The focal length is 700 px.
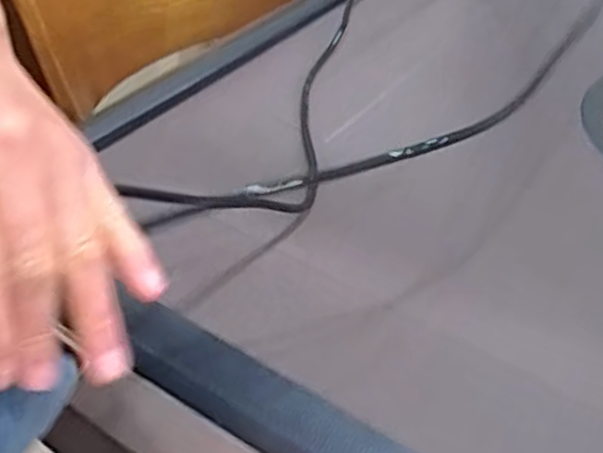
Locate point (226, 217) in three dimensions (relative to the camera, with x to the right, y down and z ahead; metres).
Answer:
(-0.048, -0.007, 0.470)

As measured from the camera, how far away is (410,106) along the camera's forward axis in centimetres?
58.2

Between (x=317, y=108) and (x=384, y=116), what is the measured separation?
0.057 meters

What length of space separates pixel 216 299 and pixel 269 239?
62 millimetres

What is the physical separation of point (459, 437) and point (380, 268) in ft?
0.372

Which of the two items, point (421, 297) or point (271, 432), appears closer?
point (271, 432)

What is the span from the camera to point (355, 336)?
0.409 meters

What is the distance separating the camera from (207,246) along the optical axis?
461mm

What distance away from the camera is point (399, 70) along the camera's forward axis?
0.640 metres

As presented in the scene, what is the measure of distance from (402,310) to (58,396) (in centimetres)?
18.7

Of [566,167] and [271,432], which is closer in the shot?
[271,432]

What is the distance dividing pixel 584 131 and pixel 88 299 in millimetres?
421

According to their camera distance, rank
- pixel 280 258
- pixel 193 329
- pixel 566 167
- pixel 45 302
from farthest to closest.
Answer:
1. pixel 566 167
2. pixel 280 258
3. pixel 193 329
4. pixel 45 302

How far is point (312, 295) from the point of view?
429 millimetres

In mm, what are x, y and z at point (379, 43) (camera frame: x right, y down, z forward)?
(78, -182, 676)

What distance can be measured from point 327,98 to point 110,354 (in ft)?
1.164

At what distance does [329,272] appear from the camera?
44.1 cm

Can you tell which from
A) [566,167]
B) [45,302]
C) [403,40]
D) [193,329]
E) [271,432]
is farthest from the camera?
[403,40]

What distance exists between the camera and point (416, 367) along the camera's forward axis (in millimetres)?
397

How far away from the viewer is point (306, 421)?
351 mm

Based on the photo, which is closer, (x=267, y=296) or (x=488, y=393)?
(x=488, y=393)

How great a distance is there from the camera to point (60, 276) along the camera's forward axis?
0.890ft

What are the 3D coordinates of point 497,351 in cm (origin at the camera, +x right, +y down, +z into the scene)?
(11.0, 7.0, 38.9)
